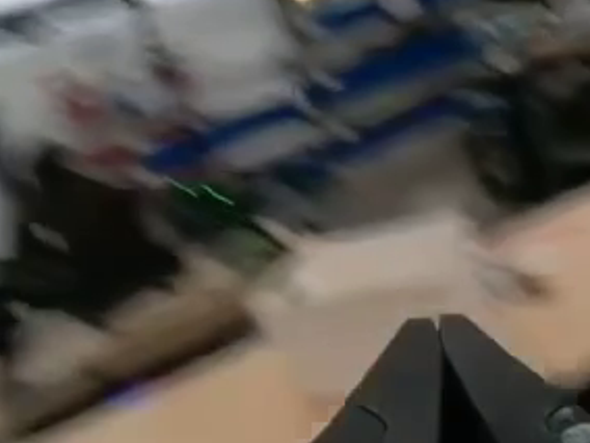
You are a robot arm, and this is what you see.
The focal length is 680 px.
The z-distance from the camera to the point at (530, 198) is 3.76 m.
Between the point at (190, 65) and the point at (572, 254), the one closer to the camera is the point at (572, 254).
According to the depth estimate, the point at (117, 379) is 1.95 m from the camera.
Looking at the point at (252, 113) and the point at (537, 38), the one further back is the point at (252, 113).
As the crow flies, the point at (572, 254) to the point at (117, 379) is 1.28 m.
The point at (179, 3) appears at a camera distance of 4.84 m.
